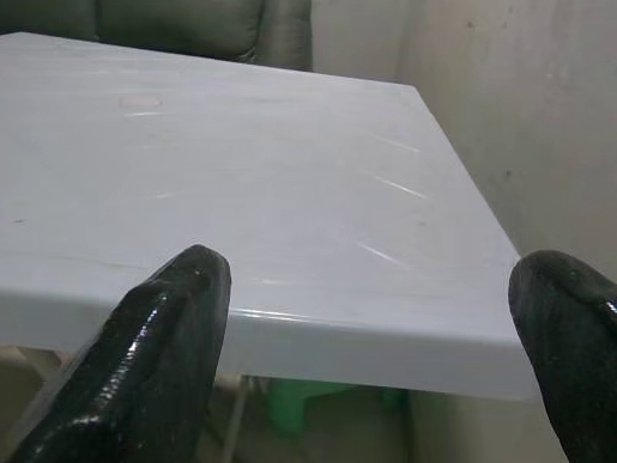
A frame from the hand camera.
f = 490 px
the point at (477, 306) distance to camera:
26.5cm.
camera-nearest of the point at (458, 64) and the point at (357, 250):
The point at (357, 250).
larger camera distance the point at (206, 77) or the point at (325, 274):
The point at (206, 77).
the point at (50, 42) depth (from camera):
89.7cm.
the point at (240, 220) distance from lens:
34.4cm.
